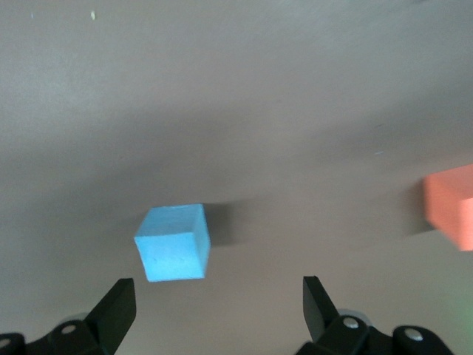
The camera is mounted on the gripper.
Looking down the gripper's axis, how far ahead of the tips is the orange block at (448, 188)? approximately 126 mm
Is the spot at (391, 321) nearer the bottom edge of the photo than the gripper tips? yes
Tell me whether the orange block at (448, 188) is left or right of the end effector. right
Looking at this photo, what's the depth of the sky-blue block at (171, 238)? approximately 276 mm
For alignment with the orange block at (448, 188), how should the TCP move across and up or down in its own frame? right 226 mm, up 35 mm
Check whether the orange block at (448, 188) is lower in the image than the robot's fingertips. no
